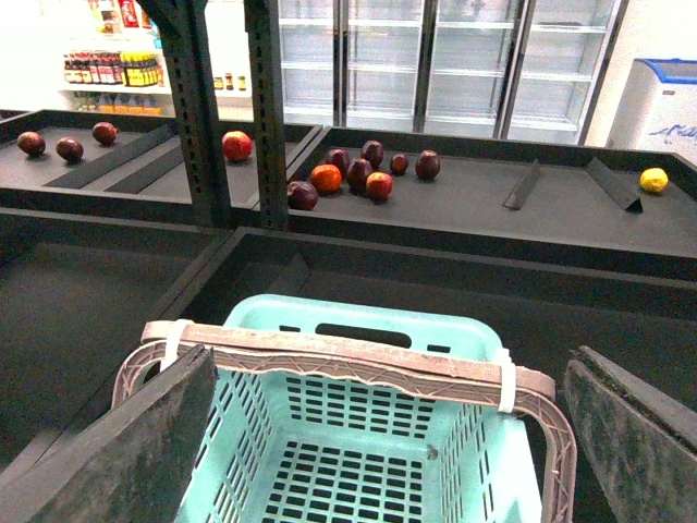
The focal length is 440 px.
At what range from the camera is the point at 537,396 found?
247 millimetres

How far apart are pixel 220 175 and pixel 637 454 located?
3.039ft

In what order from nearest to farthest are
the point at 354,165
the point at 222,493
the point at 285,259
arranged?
the point at 222,493
the point at 285,259
the point at 354,165

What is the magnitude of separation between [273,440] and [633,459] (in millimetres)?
509

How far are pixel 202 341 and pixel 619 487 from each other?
10.87 inches

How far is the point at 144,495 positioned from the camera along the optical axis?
0.073 metres

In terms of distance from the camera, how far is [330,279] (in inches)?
34.53

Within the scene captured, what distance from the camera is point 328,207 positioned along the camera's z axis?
1182mm

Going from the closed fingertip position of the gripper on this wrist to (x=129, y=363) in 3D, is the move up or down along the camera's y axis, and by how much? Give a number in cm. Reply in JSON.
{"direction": "down", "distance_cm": 5.2}

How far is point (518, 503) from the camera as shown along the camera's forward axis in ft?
0.951

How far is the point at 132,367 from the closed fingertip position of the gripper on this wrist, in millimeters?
291

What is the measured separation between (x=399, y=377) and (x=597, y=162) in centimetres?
146.4

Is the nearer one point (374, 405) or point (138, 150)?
point (374, 405)

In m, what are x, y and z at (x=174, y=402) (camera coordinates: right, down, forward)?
(-0.032, 0.025, 0.080)

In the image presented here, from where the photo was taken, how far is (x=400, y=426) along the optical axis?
536 mm

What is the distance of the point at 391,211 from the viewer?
45.97 inches

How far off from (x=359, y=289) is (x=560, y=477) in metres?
0.611

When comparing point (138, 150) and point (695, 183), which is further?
point (138, 150)

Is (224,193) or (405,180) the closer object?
(224,193)

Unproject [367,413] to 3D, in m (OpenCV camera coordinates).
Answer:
(0.024, 0.181, 0.534)

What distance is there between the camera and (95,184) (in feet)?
4.310

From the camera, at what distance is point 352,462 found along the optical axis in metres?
0.526

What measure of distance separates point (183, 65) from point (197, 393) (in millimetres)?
807

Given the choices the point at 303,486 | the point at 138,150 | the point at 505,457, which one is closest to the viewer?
the point at 505,457

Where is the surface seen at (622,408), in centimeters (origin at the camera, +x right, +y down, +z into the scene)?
(5.1, 2.6, 8.0)

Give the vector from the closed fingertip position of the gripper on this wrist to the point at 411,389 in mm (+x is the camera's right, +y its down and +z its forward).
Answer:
(28, 50, 151)

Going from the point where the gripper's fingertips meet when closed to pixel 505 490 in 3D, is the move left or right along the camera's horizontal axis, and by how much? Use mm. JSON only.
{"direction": "right", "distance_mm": 107}
